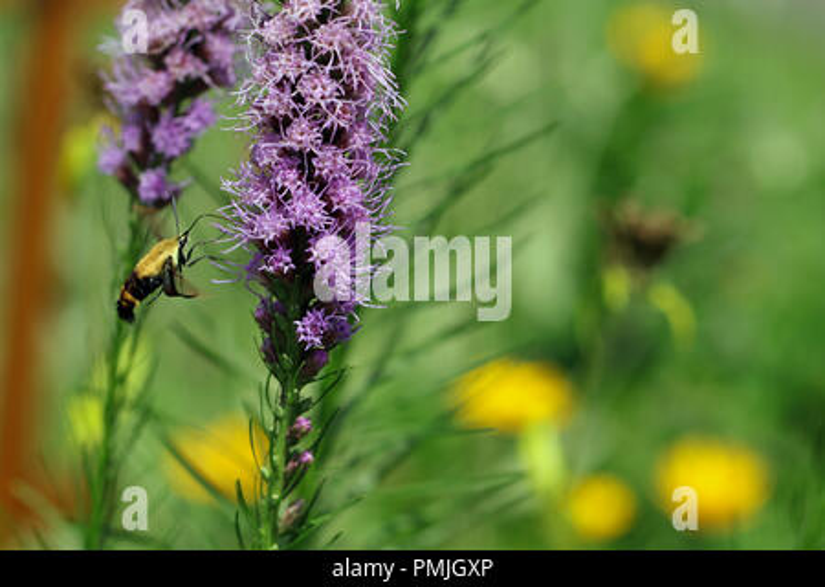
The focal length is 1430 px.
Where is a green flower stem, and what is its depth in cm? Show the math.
Location: (112, 417)
Opposite edges: (94, 549), (134, 215)
Size in pixels = √((134 - 94)² + (549 - 215)²) = 336 px
Actual size ≈ 9.7 cm
Distance = focal length × actual size / size in pixels = 1430 × 9.7 / 336 = 41.3 cm
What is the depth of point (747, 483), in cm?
59.3
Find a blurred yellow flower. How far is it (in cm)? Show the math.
Location: (514, 397)
Opposite edges: (457, 397), (572, 395)
Size in pixels = √((572 - 457)² + (397 - 395)²) = 115 px
Actual size ≈ 5.0 cm
Distance = focal length × actual size / size in pixels = 1430 × 5.0 / 115 = 62.2 cm
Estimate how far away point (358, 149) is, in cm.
35.2
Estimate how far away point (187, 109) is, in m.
0.405
